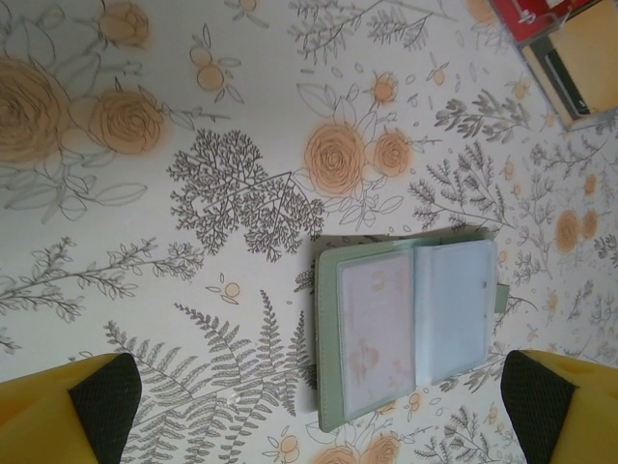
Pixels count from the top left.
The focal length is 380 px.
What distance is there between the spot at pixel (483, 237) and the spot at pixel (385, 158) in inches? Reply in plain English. In the real scene, the spot at pixel (483, 237) and the spot at pixel (385, 158) are separated by 4.4 inches, point to point.
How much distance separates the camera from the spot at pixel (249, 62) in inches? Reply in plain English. From the lens, the spot at pixel (249, 62) is about 7.2 inches away.
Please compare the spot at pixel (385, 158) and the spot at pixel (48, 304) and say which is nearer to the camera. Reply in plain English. Looking at the spot at pixel (385, 158) and the spot at pixel (48, 304), the camera sits closer to the spot at pixel (48, 304).
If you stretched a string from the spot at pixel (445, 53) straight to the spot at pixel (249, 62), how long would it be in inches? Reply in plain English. In the real scene, the spot at pixel (445, 53) and the spot at pixel (249, 62) are separated by 5.5 inches, point to point.
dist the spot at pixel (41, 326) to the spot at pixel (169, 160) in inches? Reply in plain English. The direct distance between the spot at pixel (41, 326) and the spot at pixel (169, 160) works out to 3.4 inches.
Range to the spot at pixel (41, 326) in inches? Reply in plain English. The spot at pixel (41, 326) is at a depth of 5.9 inches.
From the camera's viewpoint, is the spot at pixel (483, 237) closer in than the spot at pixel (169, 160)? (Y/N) N
